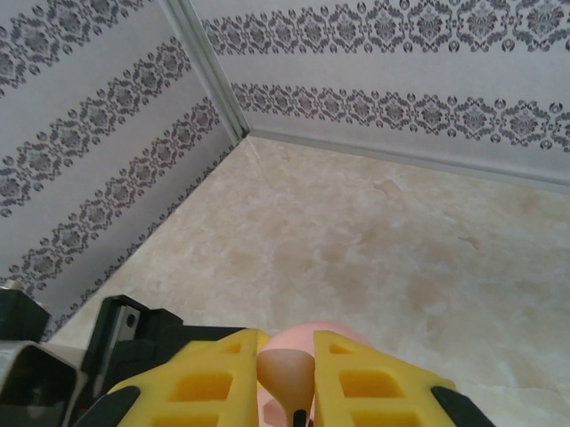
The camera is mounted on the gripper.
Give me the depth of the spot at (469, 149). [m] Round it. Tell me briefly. Somewhere near 0.53 metres.
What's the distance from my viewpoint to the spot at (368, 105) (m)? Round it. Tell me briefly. Roughly 0.58 metres.
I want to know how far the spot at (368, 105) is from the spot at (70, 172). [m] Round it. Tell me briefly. Just about 0.52 metres.
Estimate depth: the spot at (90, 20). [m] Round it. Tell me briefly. 0.56 metres.
